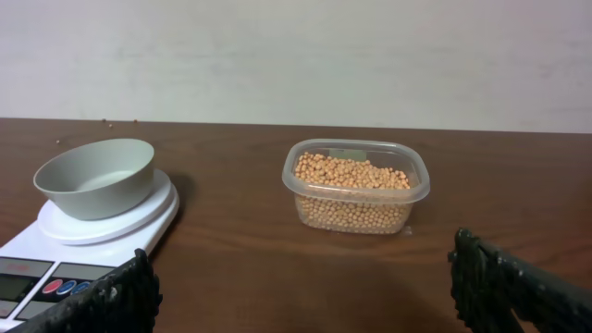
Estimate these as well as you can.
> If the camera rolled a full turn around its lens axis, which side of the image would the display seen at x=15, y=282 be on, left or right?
Left.
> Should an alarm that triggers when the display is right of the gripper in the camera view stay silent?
Yes.
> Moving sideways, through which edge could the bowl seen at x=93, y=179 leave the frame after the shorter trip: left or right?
Left.
